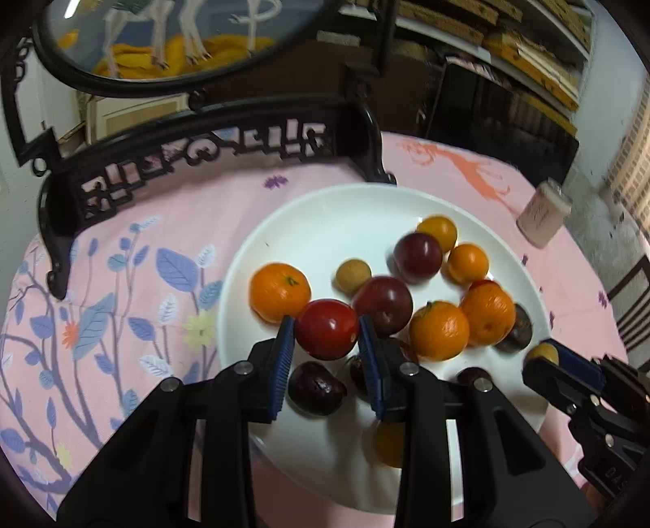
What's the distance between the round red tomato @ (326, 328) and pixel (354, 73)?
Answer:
Looks like 0.252 m.
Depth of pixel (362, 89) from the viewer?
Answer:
Estimated at 0.235 m.
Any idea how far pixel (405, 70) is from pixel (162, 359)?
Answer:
Roughly 1.046 m in a straight line.
